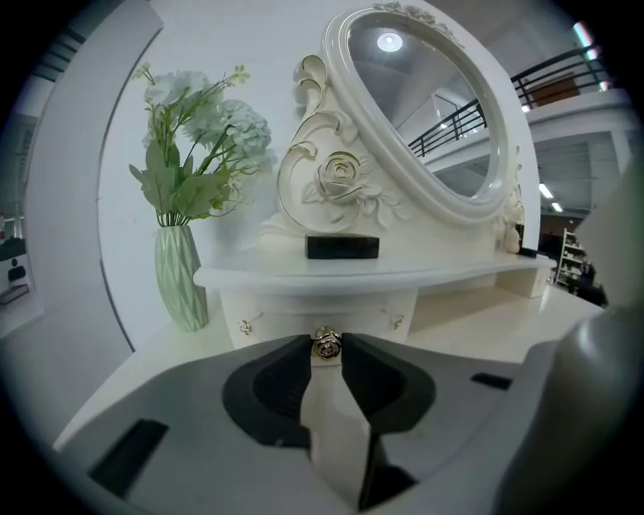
Is a little gold rose knob visible? Yes or no?
Answer:
yes
At which pixel can you see the small drawer, and how far away, in cm?
Answer:
(322,305), 10.6 centimeters
Tell me how far into the scene the surface at (223,199) sits, measured from the camera. [cm]
Answer:
about 14.5 centimeters
Can you tell how far the surface at (254,322) is from the camera? [cm]
Answer:
about 10.6 centimeters
